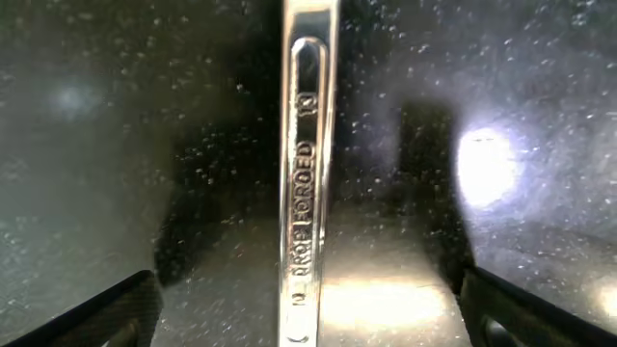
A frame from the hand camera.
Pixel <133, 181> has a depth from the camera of 9 cm.
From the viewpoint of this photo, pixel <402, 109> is 8 cm away.
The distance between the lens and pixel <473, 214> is 9 cm.
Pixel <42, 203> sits 10 cm from the camera.
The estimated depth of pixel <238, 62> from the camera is 8 cm.
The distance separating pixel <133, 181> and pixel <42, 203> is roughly 3 cm.
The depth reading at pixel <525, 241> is 9 cm.
